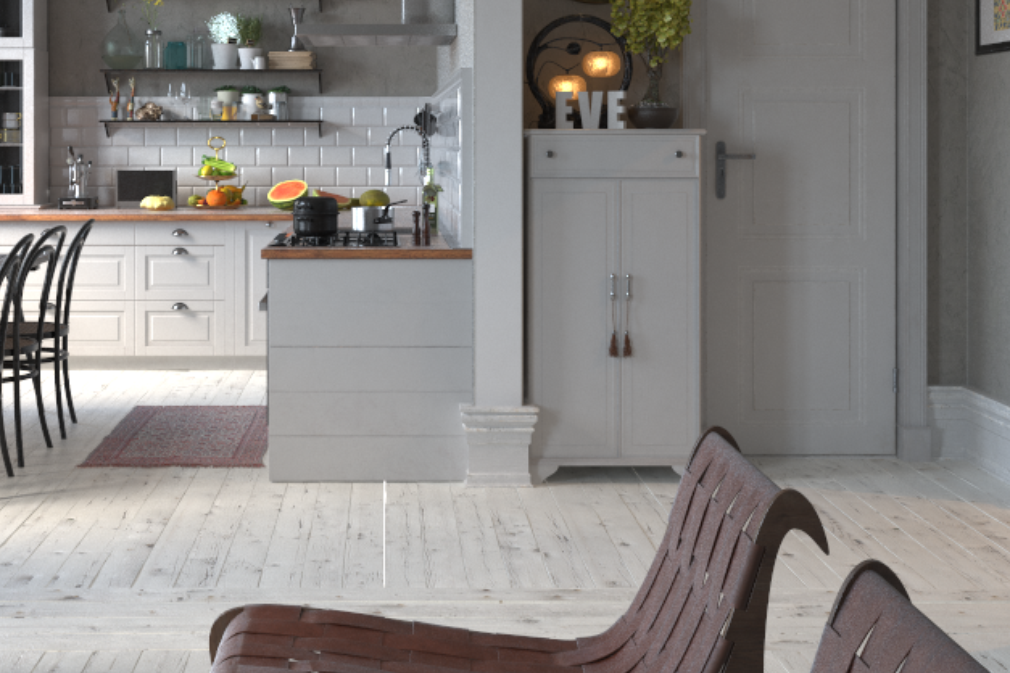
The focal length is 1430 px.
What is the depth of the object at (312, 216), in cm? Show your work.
Opposite edges: (292, 216), (338, 216)
Real size ≈ 17.4 cm
Size in the image = 338 - 292 = 46 px
Distance from the camera = focal length × real size / size in the image = 1430 × 17.4 / 46 = 540.9 cm
